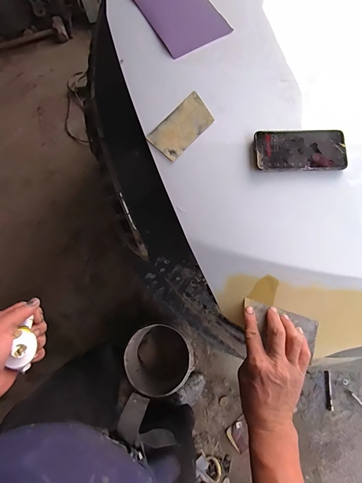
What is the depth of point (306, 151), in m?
0.498
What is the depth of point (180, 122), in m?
0.532
